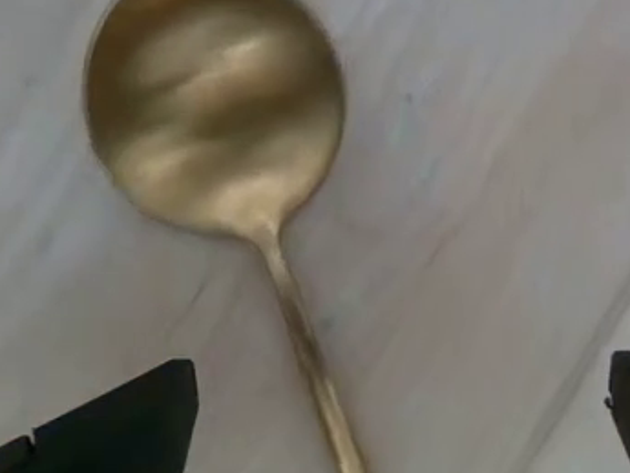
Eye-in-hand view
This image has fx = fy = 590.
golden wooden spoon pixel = <231, 157>
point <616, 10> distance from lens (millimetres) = 143
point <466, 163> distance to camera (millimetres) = 138
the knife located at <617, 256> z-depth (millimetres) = Can't see any knife
